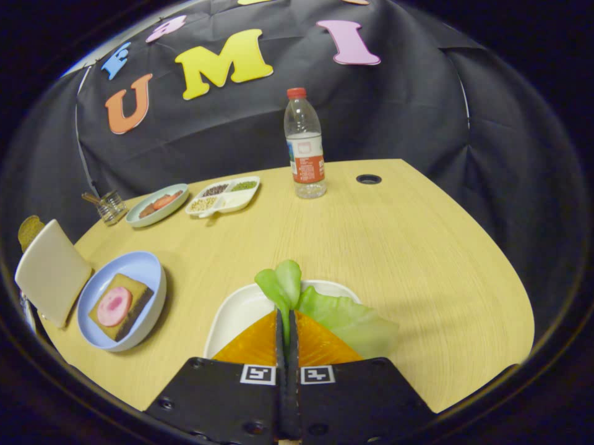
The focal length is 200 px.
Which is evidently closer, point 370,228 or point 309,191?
point 370,228

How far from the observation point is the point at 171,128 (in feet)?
1.90

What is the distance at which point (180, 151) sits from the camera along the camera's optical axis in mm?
641

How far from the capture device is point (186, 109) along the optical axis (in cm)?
54.1

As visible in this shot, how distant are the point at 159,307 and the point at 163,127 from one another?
0.79m

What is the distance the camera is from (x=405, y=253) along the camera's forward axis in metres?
0.22

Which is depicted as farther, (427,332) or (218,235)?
(218,235)

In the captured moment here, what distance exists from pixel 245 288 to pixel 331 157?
60.4cm

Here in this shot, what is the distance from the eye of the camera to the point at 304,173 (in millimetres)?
340

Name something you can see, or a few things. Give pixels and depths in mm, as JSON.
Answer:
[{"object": "white tray", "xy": [233, 311], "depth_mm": 172}, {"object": "bottle", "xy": [304, 145], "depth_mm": 304}, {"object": "booth wall", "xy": [419, 111], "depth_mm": 478}]

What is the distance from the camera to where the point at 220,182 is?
50.1cm

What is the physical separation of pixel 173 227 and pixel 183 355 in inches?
12.11

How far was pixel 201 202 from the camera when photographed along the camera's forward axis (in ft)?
1.36

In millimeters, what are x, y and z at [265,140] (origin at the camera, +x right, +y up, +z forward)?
(-107, 326, 630)

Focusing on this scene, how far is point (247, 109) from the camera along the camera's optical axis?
557 mm

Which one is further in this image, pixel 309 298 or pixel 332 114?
pixel 332 114

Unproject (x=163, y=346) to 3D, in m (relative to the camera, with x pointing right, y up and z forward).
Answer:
(-0.145, -0.153, 0.133)

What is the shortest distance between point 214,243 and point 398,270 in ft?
0.87
